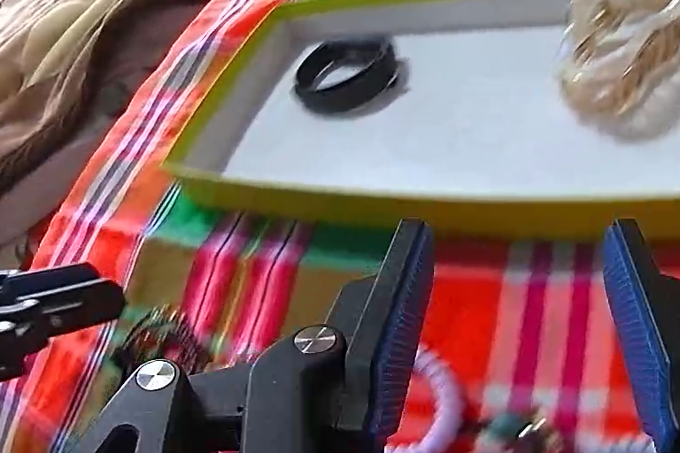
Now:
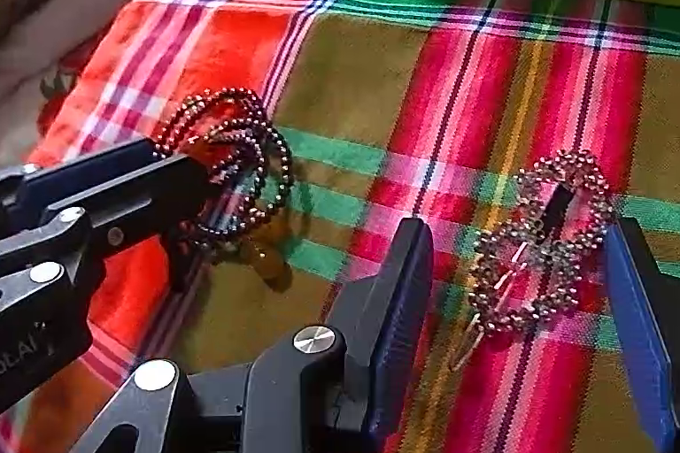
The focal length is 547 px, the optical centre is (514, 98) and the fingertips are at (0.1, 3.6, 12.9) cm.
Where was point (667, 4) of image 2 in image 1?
[325, 225]
